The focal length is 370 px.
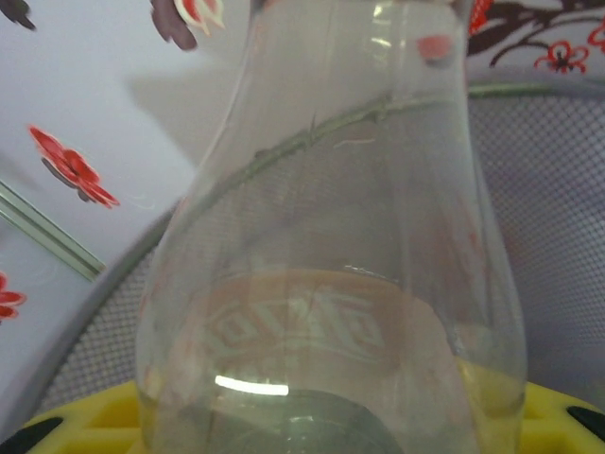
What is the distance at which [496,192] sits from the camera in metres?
0.176

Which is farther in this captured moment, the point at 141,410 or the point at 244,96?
the point at 244,96

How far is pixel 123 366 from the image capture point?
16.0cm

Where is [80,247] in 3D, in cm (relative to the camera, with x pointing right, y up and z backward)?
(-37.5, -3.3, -61.1)

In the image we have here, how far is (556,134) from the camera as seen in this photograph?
14.2 cm

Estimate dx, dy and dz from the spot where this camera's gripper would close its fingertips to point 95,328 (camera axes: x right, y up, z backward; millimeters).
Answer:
(-91, -6, -62)

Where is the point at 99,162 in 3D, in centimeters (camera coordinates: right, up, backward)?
(-21.7, 6.9, -38.7)

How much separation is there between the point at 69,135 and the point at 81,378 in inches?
12.06

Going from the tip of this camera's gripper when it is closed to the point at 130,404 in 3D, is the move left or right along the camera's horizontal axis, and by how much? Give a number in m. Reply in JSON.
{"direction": "left", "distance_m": 0.034}

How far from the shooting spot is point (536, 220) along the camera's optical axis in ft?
0.564

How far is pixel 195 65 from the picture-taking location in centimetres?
24.8

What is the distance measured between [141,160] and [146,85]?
0.318 feet

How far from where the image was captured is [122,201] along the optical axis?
1.428 ft

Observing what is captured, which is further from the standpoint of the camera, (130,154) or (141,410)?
(130,154)

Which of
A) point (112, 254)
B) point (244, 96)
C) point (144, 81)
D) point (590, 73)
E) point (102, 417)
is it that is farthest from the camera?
point (112, 254)

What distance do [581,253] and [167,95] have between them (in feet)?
0.912

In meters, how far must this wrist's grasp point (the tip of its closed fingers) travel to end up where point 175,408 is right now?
0.036

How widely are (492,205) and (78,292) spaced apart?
675 mm

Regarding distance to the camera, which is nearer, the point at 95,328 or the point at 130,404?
the point at 130,404

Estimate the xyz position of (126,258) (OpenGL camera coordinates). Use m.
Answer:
(-0.081, -0.014, -0.166)

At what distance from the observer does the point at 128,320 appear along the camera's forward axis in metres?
0.164

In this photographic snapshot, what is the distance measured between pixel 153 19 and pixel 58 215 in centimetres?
42.7

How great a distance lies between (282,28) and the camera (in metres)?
0.206

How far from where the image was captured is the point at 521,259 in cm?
19.2

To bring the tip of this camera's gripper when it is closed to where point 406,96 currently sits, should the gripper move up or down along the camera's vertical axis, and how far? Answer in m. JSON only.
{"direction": "up", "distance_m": 0.109}

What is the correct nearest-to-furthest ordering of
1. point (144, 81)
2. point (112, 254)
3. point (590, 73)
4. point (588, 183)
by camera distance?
point (588, 183), point (590, 73), point (144, 81), point (112, 254)

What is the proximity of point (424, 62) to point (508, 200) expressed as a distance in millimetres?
84
